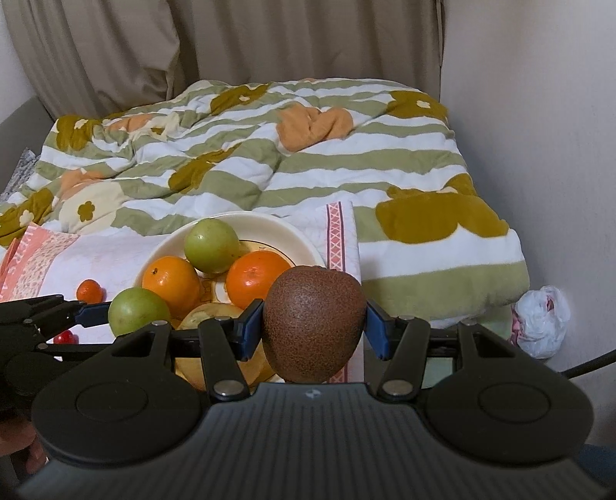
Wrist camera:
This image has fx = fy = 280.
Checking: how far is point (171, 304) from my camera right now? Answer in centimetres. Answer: approximately 22.7 centimetres
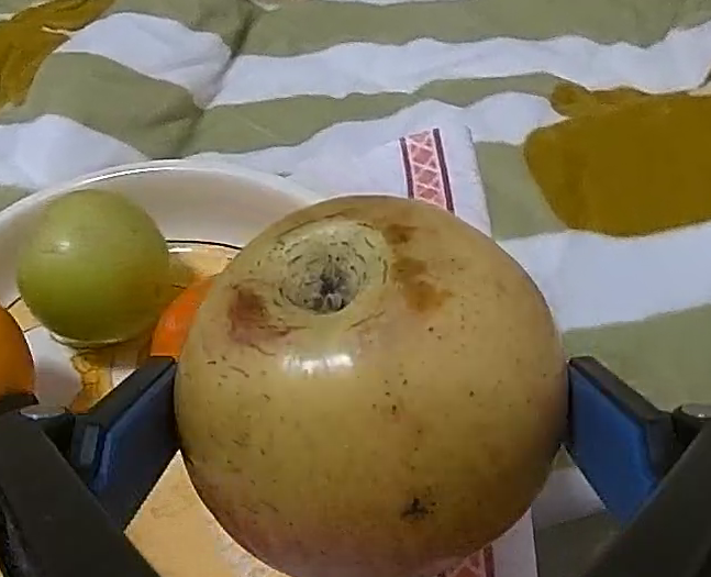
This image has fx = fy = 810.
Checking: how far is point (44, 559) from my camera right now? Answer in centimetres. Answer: approximately 6.7 centimetres
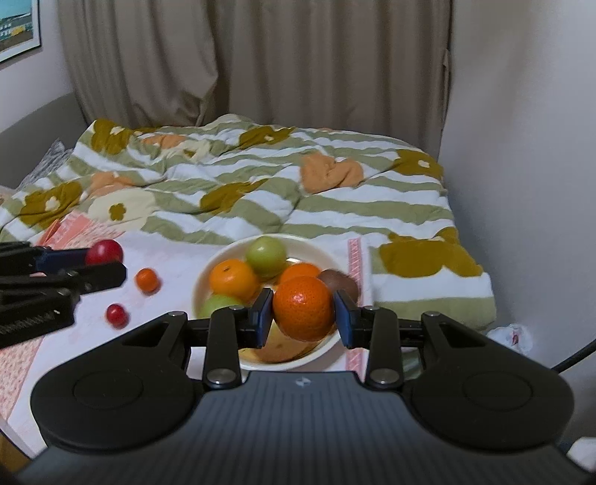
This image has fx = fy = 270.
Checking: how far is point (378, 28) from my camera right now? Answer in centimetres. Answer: approximately 99.9 centimetres
